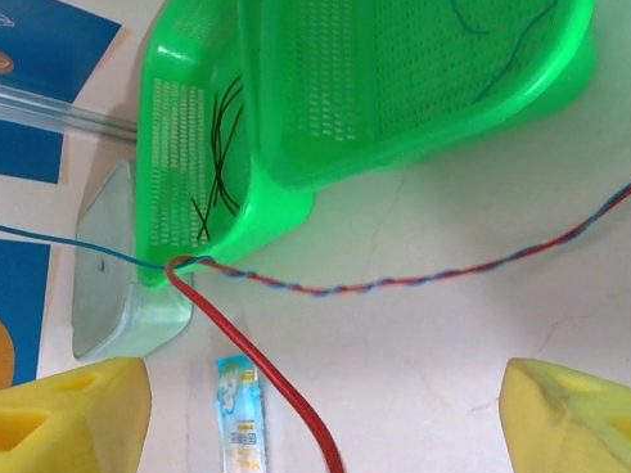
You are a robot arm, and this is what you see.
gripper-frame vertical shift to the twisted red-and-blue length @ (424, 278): Down 15.1 cm
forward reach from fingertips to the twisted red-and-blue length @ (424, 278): 24.9 cm
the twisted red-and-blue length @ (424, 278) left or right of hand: Right
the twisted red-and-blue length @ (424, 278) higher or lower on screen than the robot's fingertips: Higher
